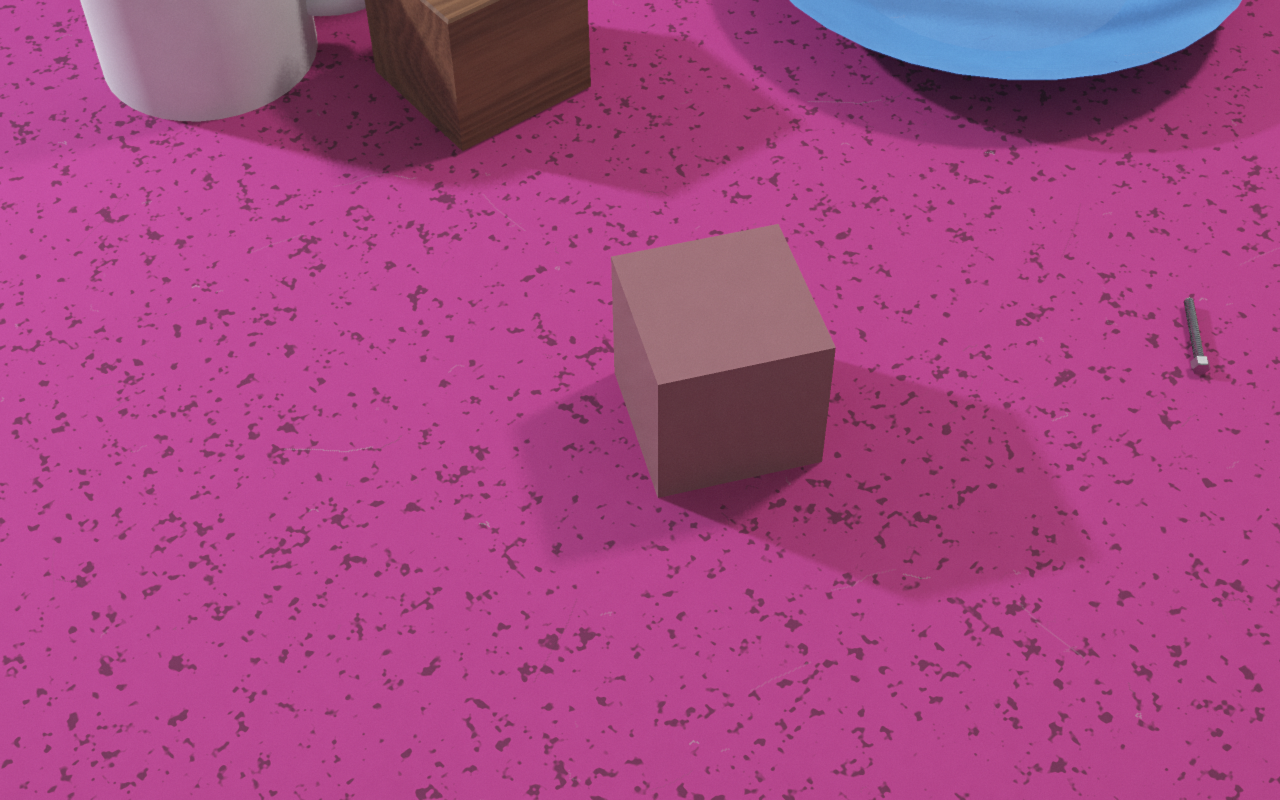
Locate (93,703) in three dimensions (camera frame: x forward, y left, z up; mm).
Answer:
(421, 135, -75)

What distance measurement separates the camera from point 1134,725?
0.41 m

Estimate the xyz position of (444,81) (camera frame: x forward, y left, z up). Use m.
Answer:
(0.535, 0.062, 0.100)

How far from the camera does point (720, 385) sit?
1.415 ft

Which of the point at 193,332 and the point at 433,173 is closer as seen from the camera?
the point at 193,332

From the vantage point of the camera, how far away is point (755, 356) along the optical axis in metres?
0.43

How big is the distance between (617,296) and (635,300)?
1.5 cm

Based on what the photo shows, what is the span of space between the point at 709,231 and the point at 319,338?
4.88 inches

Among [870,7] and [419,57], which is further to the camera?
[870,7]

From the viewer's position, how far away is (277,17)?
55.1 centimetres

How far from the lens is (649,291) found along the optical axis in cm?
44.5

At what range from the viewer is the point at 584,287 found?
20.15 inches

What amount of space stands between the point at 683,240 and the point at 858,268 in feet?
0.18

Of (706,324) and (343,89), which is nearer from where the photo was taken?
(706,324)

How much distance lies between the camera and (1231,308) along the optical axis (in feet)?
1.65

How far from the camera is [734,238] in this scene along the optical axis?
458mm

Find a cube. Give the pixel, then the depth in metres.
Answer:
[720, 359], 0.430 metres

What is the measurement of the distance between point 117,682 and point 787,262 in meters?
0.20
